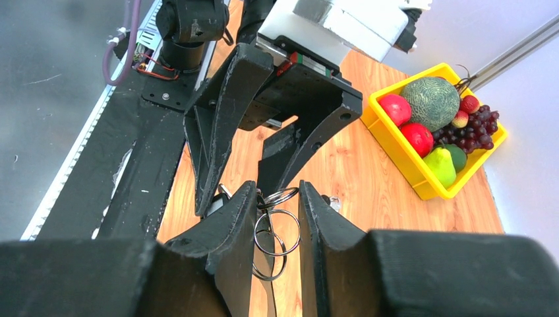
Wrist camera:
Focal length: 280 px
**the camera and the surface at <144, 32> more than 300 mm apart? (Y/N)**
Y

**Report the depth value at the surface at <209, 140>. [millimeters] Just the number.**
201

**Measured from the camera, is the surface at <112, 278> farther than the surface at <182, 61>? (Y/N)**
N

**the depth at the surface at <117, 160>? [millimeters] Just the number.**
374

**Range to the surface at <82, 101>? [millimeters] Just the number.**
393

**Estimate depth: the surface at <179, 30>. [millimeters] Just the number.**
369

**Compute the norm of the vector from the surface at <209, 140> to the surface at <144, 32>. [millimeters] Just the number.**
403

